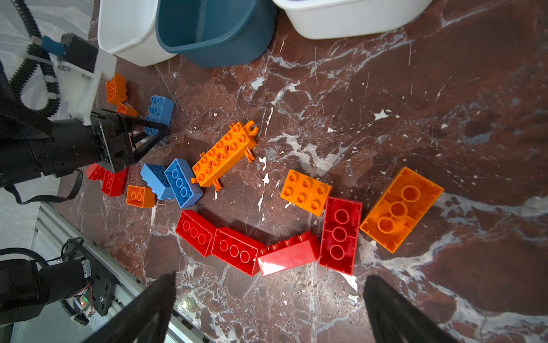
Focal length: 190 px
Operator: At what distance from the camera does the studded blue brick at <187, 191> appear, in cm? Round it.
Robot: 28
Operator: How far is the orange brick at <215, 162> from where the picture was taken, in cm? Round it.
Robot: 26
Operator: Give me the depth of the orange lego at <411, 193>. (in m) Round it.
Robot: 0.17
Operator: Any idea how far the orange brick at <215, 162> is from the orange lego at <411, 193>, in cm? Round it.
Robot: 22
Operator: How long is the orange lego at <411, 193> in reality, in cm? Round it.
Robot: 6
